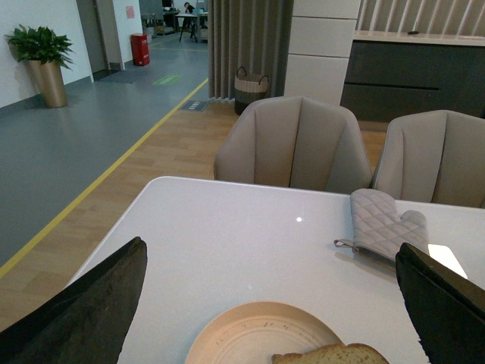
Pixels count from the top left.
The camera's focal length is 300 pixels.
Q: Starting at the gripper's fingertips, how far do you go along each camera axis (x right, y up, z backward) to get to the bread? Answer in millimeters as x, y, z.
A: (113, -196, -289)
